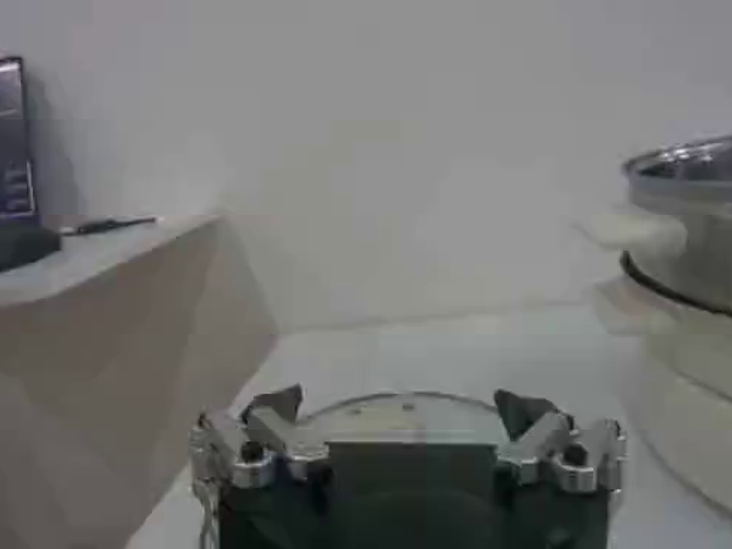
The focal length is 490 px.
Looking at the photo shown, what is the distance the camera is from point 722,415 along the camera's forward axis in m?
0.287

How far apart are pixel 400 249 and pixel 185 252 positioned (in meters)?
0.341

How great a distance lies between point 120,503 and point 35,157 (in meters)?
0.670

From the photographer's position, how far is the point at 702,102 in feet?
1.920

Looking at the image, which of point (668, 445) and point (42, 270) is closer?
point (668, 445)

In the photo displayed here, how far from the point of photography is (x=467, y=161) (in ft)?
2.160

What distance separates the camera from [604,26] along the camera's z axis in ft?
1.895

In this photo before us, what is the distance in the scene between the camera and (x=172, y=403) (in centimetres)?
88.8

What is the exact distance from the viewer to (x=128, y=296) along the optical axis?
2.699 ft

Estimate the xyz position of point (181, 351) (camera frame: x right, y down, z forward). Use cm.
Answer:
(-31.8, 13.2, 85.2)

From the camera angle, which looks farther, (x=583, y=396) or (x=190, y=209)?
(x=190, y=209)

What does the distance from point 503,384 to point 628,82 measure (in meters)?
0.399

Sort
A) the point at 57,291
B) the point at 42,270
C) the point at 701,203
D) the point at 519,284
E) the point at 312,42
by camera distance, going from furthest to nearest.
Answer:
the point at 519,284
the point at 312,42
the point at 42,270
the point at 57,291
the point at 701,203

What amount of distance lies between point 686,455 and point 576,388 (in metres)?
0.172

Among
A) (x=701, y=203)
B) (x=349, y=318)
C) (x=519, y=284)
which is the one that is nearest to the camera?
(x=701, y=203)

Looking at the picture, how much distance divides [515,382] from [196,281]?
0.521 m

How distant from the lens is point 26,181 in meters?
0.709

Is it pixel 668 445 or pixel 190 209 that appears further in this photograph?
pixel 190 209

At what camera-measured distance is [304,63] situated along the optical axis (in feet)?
2.144

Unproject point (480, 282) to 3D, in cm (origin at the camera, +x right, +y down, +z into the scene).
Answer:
(16.6, 1.2, 70.9)

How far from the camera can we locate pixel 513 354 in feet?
1.914

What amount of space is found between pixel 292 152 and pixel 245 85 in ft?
0.359

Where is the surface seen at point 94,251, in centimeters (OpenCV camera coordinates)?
(-28.3, -2.4, 51.7)
